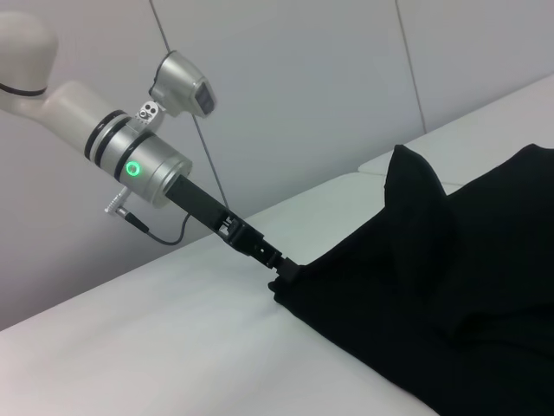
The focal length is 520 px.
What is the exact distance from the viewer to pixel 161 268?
28.91 inches

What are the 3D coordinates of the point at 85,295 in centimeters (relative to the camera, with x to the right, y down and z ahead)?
(-27.1, 11.8, 72.7)

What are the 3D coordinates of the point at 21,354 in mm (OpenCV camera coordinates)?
(-304, 168, 618)

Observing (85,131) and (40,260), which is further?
(40,260)

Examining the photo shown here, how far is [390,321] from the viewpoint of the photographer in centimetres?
42.3

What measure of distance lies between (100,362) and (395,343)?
0.989 feet

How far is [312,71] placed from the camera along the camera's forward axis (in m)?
0.883

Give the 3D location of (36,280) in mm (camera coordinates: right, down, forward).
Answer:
(-362, 104, 782)

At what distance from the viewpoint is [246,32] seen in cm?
83.3

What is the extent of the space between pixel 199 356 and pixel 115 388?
7.9 centimetres

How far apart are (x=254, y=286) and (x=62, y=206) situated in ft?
1.192

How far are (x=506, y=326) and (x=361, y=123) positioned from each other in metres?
0.609

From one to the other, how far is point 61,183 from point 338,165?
0.452 metres

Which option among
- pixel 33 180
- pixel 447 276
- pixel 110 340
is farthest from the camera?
pixel 33 180

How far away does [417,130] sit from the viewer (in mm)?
975

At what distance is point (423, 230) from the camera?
467 millimetres

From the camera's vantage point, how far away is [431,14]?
940mm

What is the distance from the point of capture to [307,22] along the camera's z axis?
0.864m

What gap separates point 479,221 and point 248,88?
45.4cm

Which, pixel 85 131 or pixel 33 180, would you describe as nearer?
pixel 85 131

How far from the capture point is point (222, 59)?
0.829 meters

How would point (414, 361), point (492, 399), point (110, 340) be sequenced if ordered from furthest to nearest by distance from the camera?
1. point (110, 340)
2. point (414, 361)
3. point (492, 399)

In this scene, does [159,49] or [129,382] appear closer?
[129,382]
